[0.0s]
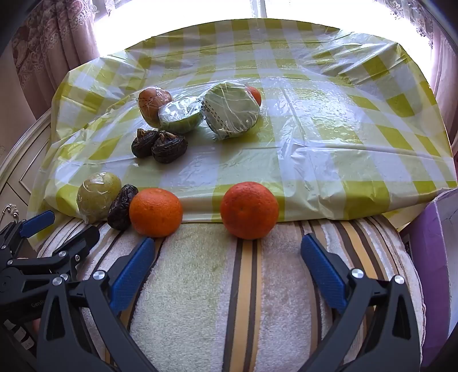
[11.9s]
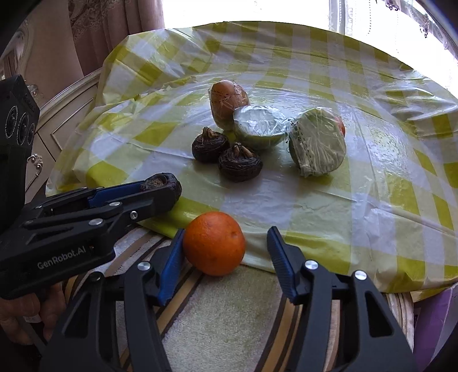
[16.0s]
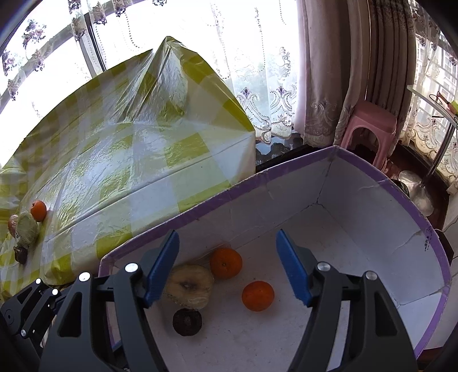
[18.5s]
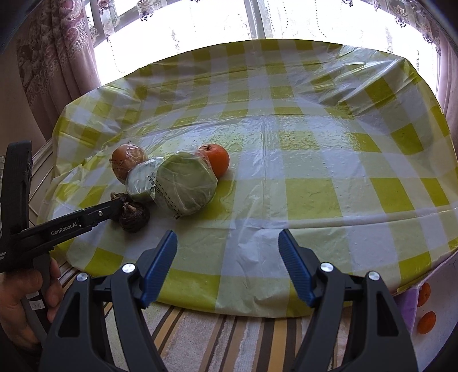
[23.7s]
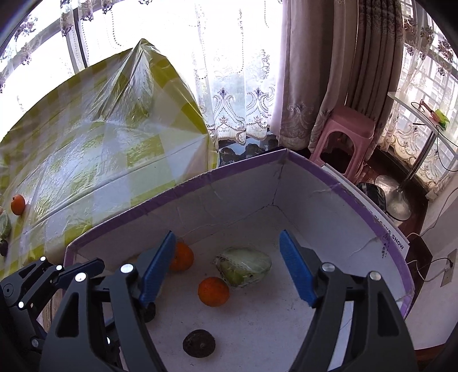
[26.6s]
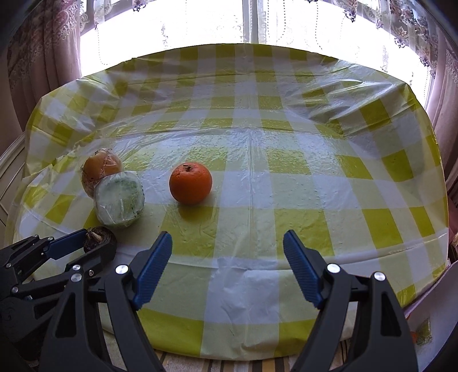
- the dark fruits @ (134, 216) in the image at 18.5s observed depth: 17.3 cm
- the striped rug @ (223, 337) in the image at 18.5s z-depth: 9.6 cm
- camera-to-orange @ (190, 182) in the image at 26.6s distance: 16.6 cm
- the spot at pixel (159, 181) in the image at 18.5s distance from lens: 16.3 cm
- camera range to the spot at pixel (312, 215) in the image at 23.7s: 21.9 cm
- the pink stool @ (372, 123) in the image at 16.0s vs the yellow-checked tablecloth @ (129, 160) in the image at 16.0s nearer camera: the yellow-checked tablecloth
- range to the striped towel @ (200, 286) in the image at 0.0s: 8.6 cm
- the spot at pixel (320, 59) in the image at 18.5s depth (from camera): 37.1 cm
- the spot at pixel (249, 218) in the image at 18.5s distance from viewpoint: 16.8 cm
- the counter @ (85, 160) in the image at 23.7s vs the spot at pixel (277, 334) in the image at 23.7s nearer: the spot at pixel (277, 334) in the image at 23.7s
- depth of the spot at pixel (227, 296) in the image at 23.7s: 18.7 cm
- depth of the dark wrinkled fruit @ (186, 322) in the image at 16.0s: 16.4 cm
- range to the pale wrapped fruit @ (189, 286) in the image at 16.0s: 19.1 cm
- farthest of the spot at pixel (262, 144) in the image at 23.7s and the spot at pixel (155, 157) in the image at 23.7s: the spot at pixel (262, 144) in the image at 23.7s
